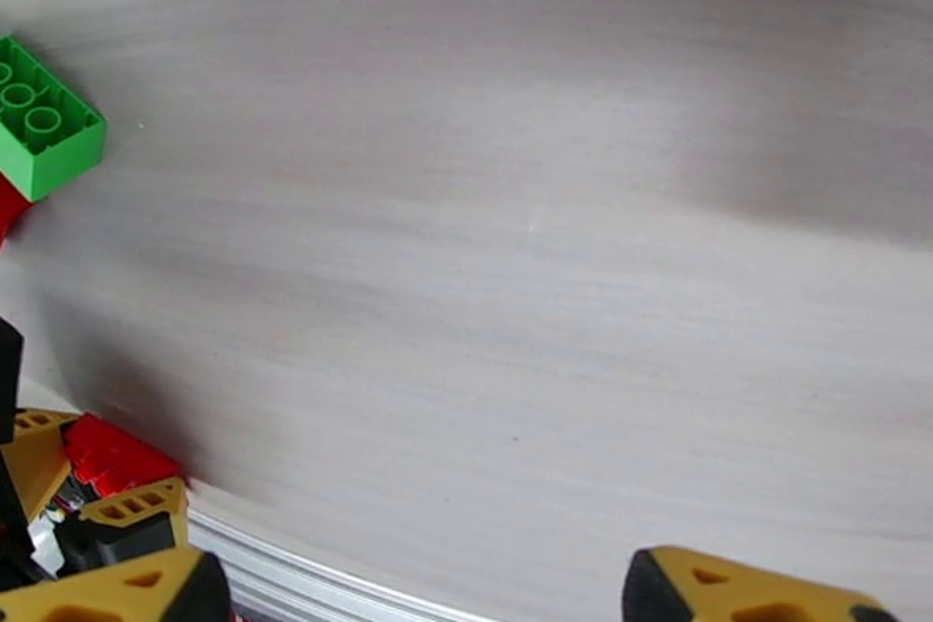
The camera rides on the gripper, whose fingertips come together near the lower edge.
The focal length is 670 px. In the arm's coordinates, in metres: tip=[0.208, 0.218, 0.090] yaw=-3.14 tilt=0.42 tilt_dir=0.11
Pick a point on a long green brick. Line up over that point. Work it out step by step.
Long green brick: pixel (18, 114)
Going straight down, the gripper lands at: (584, 310)
Error right in the image ≈ -0.178 m
Error up in the image ≈ 0.040 m
Image right, in the arm's axes = (cos(yaw), sin(yaw)) = (cos(-3.14), sin(-3.14)) = (-1.000, -0.002)
Image up, in the arm's axes = (-sin(yaw), cos(yaw)) = (0.002, -1.000)
Move = error right * image right + error up * image up = -0.178 * (-1.000, -0.002) + 0.040 * (0.002, -1.000) = (0.178, -0.040) m
New position = tip + move = (0.208, 0.218) + (0.178, -0.040) = (0.386, 0.178) m
Length of the move = sqrt(0.178^2 + (-0.040)^2) = 0.182 m
Lined up before moving (within 0.02 m)? 0.182 >= 0.02, so no
